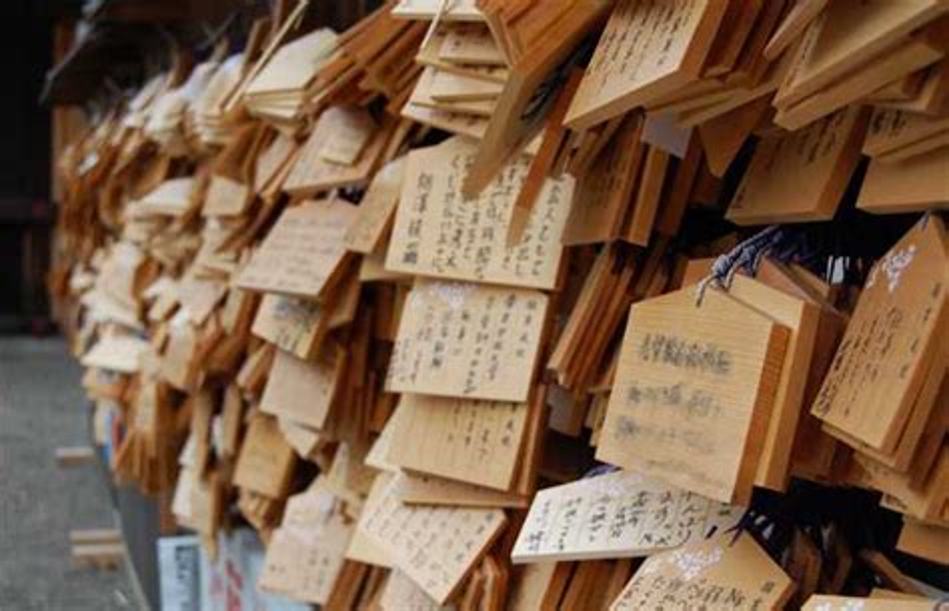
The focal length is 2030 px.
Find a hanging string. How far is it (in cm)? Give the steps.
Position in the image: (743, 259)
Edges: (695, 291), (785, 231)
Size in the image = sqrt((785 - 695)^2 + (291 - 231)^2) = 108 px
True size ≈ 5.8 cm
Distance = focal length * true size / size in the image = 2030 * 5.8 / 108 = 109.0 cm
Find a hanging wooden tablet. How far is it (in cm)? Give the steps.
Position in the image: (615, 519)
Edges: (521, 527), (739, 509)
Size in the image = sqrt((739 - 521)^2 + (527 - 509)^2) = 219 px
True size ≈ 12.8 cm
Distance = focal length * true size / size in the image = 2030 * 12.8 / 219 = 118.6 cm
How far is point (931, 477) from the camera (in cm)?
94.4
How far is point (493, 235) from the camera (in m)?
1.363
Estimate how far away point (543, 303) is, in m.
1.319
